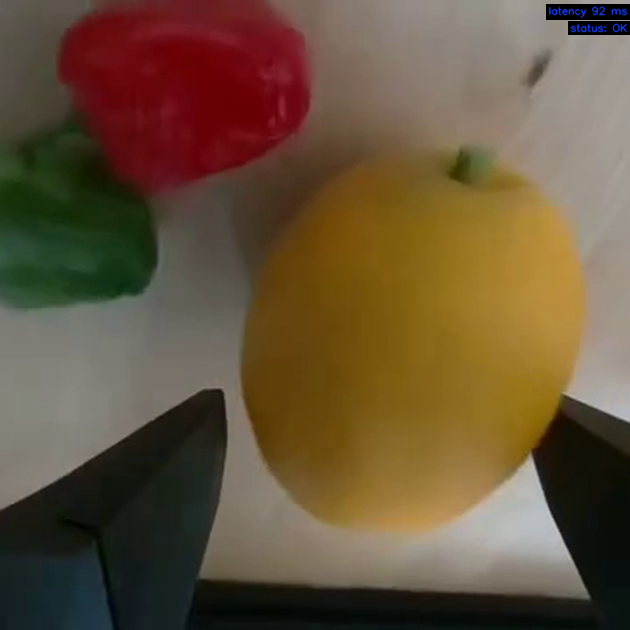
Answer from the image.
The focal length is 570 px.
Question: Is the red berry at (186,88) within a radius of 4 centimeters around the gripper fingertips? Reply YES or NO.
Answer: NO

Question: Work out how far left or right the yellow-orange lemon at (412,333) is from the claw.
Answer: 0.1 centimeters to the right

